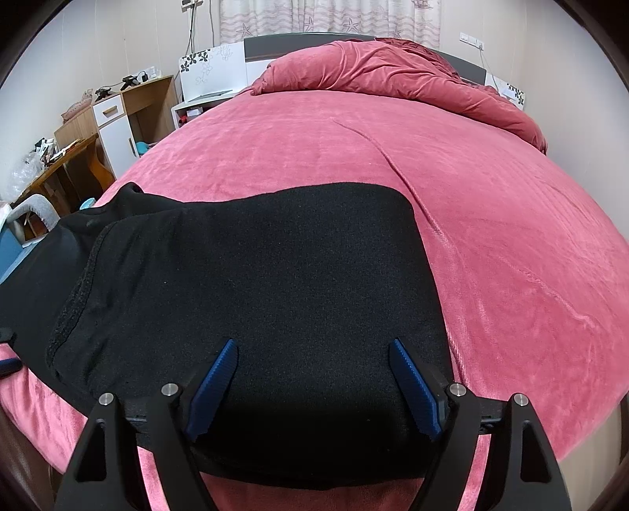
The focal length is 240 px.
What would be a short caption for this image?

Grippers handling black clothing

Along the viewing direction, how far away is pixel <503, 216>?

Looks like 24 centimeters.

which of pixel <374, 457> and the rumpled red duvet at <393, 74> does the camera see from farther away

The farther one is the rumpled red duvet at <393, 74>.

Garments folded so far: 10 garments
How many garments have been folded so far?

10 garments

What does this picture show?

Two black grippers with blue pads are at a piece of black clothing laid over a pink bed, with a desk and curtains in the background.

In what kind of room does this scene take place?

A bedroom

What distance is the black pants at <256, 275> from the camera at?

Roughly 13 centimeters from the viewpoint.

